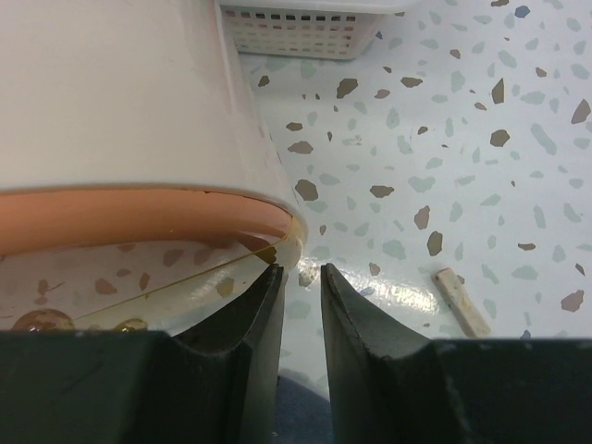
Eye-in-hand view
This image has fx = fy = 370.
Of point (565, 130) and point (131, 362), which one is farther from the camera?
point (565, 130)
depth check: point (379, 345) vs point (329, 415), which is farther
point (329, 415)
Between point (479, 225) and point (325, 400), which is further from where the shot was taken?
point (479, 225)
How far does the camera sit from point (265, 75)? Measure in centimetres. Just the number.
32.5
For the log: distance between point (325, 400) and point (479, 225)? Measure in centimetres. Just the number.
18.4
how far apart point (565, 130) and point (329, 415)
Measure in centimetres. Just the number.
30.9
